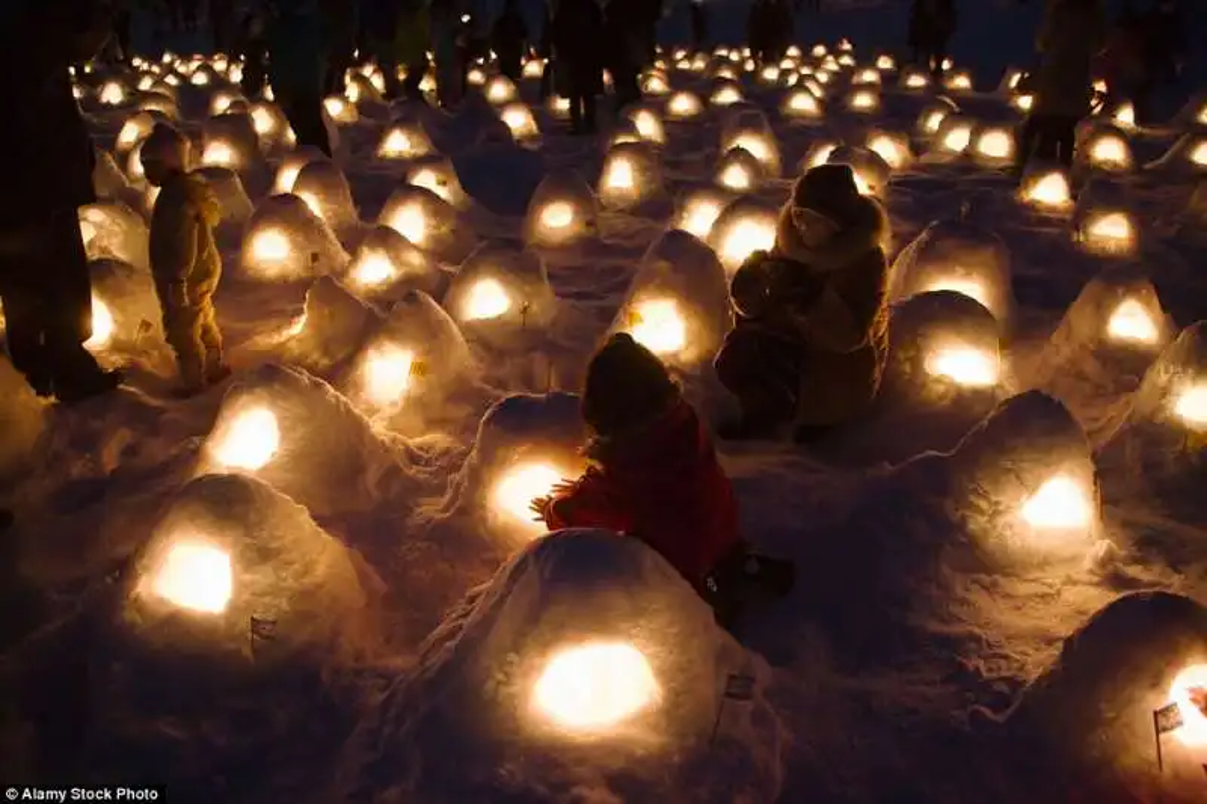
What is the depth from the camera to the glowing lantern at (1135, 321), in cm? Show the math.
Edge pixels: (1105, 328), (1158, 328)
Real size across the line of sight ≈ 29.9 cm
Apparent size = 1158 − 1105 = 53 px
Focal length ≈ 980 px
Depth = focal length × real size / apparent size = 980 × 29.9 / 53 = 552.9 cm
